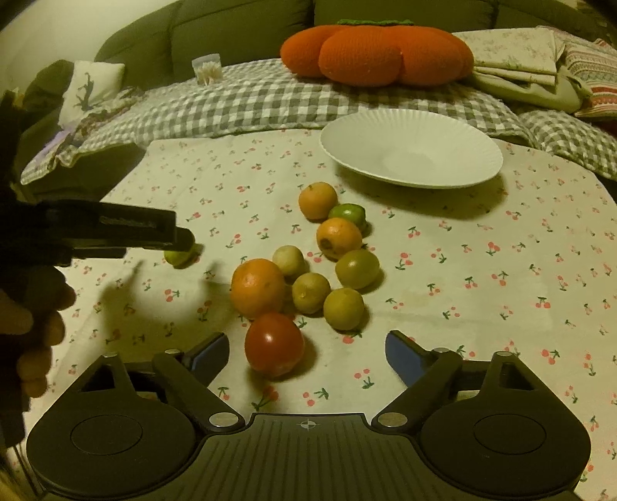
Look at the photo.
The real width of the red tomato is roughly 4 centimeters.
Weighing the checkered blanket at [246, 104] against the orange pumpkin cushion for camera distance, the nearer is the orange pumpkin cushion.
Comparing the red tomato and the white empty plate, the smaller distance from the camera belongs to the red tomato.
